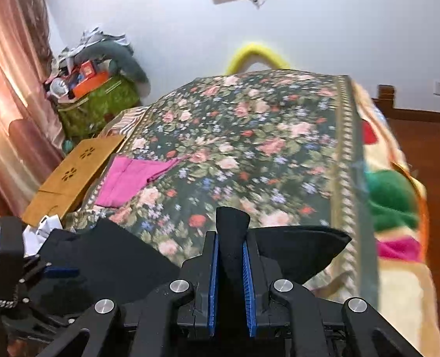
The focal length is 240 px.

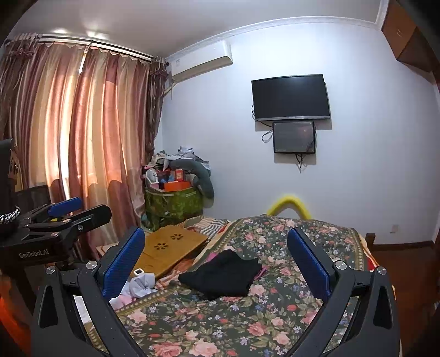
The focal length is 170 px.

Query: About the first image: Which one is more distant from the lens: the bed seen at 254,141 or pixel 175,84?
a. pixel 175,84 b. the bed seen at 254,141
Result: a. pixel 175,84
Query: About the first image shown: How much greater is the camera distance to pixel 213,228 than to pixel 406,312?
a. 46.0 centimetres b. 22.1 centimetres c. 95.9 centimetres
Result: b. 22.1 centimetres
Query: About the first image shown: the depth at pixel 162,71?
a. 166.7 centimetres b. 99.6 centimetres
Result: a. 166.7 centimetres
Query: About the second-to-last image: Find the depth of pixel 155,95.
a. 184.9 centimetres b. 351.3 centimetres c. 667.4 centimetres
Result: a. 184.9 centimetres
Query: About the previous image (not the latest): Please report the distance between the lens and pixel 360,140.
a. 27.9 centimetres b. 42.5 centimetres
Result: b. 42.5 centimetres
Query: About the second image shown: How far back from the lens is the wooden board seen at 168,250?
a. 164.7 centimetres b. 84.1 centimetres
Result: b. 84.1 centimetres
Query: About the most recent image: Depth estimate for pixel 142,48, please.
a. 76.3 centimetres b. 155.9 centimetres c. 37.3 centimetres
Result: b. 155.9 centimetres
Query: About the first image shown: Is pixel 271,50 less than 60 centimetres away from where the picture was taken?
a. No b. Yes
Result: a. No
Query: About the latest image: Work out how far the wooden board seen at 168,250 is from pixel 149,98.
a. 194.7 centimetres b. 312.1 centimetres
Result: a. 194.7 centimetres
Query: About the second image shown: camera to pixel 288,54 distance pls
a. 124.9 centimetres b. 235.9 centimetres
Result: a. 124.9 centimetres
